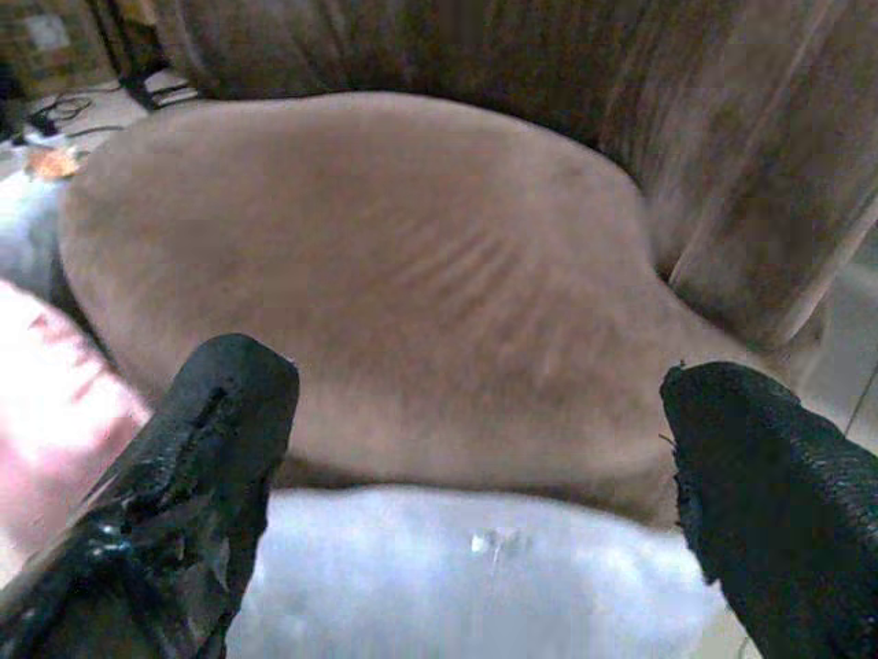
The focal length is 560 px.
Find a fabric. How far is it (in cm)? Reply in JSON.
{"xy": [443, 257], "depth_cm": 40.9}
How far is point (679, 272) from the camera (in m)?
0.403
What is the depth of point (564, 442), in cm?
33.4
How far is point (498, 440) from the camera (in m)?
0.332
